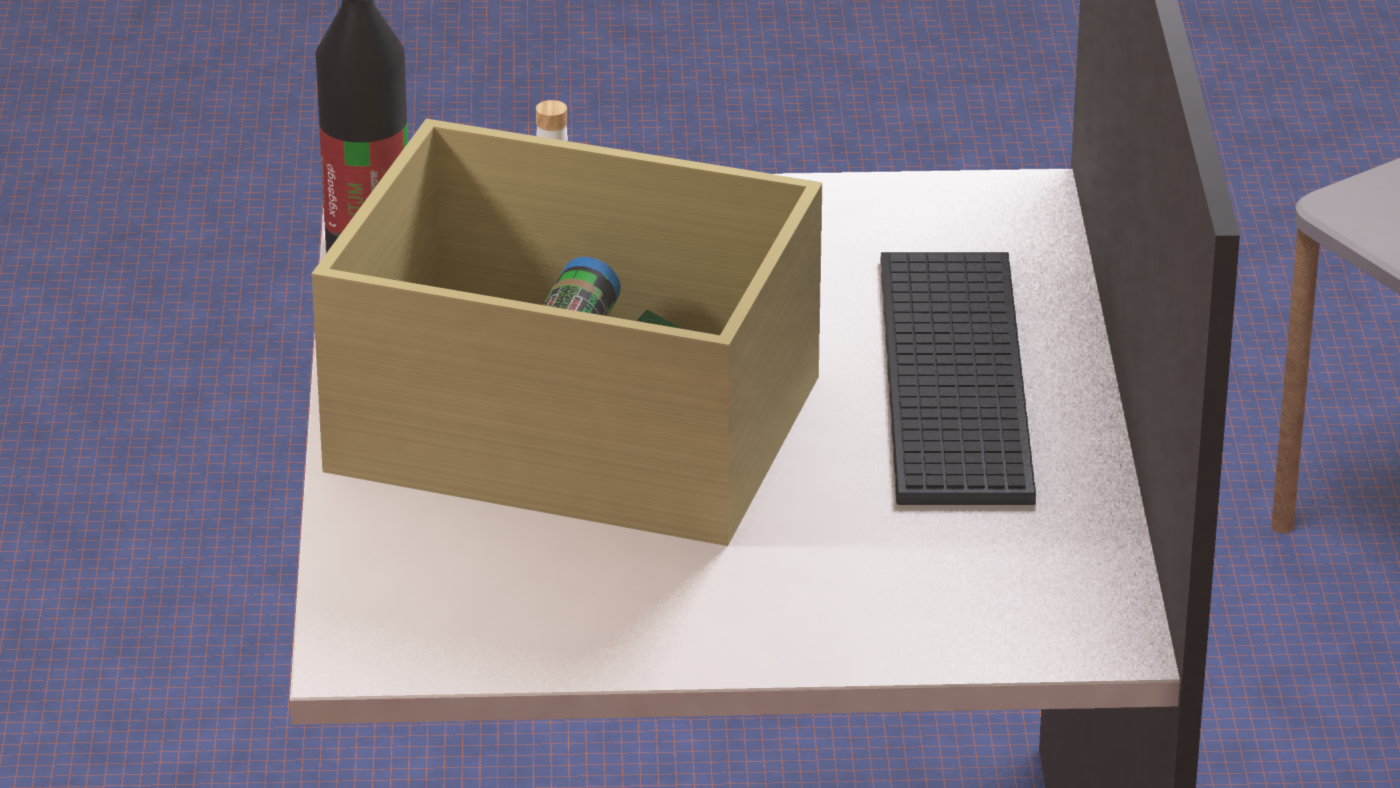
Check whether the distance from the camera to the keyboard at x=955, y=380 exceeds 9 metres.
(1) Yes (2) No
2
Distance, the keyboard at x=955, y=380 to the spot at x=638, y=370?
(1) 0.42 metres (2) 0.67 metres
1
I'd like the distance from the camera to the spot at x=198, y=55.
(1) 4.52 metres (2) 9.26 metres (3) 6.47 metres
3
What depth does the camera see the spot at x=367, y=502 at?
(1) 8.08 metres (2) 4.14 metres
2
Estimate how far from the lens the spot at x=1013, y=319 is.
(1) 4.39 metres (2) 6.99 metres (3) 17.76 metres (4) 11.15 metres
1
What's the camera's distance to the spot at x=303, y=269?
(1) 5.97 metres (2) 10.21 metres
1
Give the depth of the spot at x=638, y=370 relative to the camera.
(1) 2.33 metres (2) 4.01 metres (3) 6.91 metres (4) 1.35 metres
2
I want the depth gap: how far behind the spot at x=1115, y=215 is the spot at x=124, y=118?
(1) 2.01 metres (2) 1.09 metres
1
